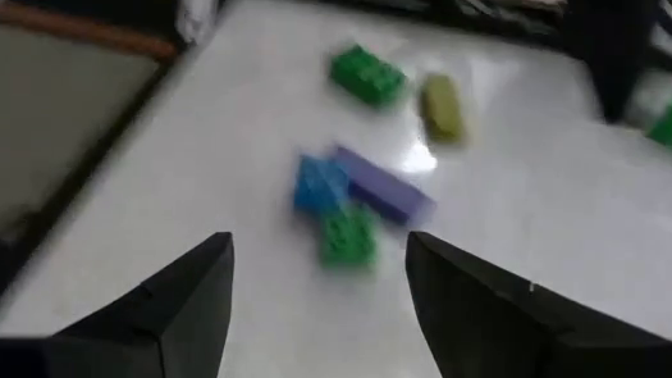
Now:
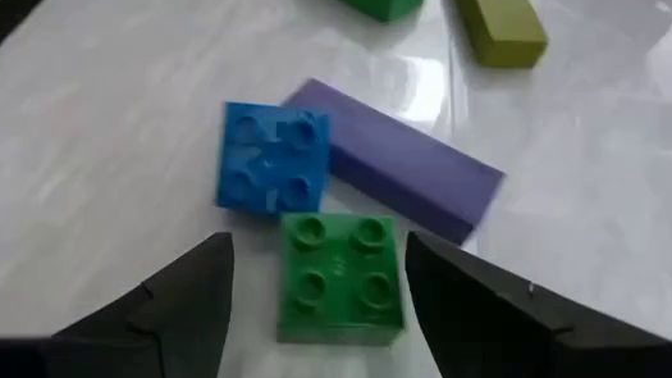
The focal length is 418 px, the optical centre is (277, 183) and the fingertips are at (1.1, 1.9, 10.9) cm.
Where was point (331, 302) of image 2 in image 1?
[346, 251]
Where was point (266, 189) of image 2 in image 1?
[316, 198]
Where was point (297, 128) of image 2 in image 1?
[332, 169]
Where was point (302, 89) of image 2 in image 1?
[337, 153]
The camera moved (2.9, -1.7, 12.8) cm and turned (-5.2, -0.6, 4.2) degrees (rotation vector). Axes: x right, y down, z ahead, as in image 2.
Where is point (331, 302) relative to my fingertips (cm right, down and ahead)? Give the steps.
Same point in image 1: (346, 251)
Lens distortion: small
With the camera's turn undone = (346, 251) rotated by (5.2, 0.6, -4.2) degrees = (353, 207)
Disparity in y = 207 - 302 = -95 px
Pixels from centre = 207 - 183 = 24 px
Depth = (focal length · move down - pixels from centre · move ahead) / disparity = (418 · (-1.7) - 24 · 12.8) / (-95) = (-710.6 - 307.2) / (-95) = -1017.8 / (-95) = 10.7 cm
Right of the camera = (x - centre x) · depth / focal length = (331 - 277) · 10.7 / 418 = 1.4 cm
Down from the camera = (y - centre y) · depth / focal length = (302 - 183) · 10.7 / 418 = 3.0 cm
From the fingertips = (right, down, depth) - fingertips = (1.4, 3.0, 10.7) - (1.1, 1.9, 10.9) = (0.3, 1.1, -0.2) cm
Between the fingers? maybe
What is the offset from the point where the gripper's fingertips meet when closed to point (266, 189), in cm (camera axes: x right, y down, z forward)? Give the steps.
Same point in image 1: (316, 198)
Lens distortion: small
With the camera's turn undone = (316, 198) rotated by (5.2, 0.6, -4.2) degrees = (320, 157)
Disparity in x = 320 - 266 = 54 px
Pixels from centre = 320 - 277 = 43 px
Depth = (focal length · move right - pixels from centre · move ahead) / disparity = (418 · 2.9 - 43 · 12.8) / 54 = (1212.2 - 550.4) / 54 = 661.8 / 54 = 12.3 cm
Right of the camera = (x - centre x) · depth / focal length = (266 - 277) · 12.3 / 418 = -0.3 cm
Down from the camera = (y - centre y) · depth / focal length = (189 - 183) · 12.3 / 418 = 0.2 cm
From the fingertips = (right, down, depth) - fingertips = (-0.3, 0.2, 12.3) - (1.1, 1.9, 10.9) = (-1.4, -1.7, 1.4) cm
Between the fingers? no
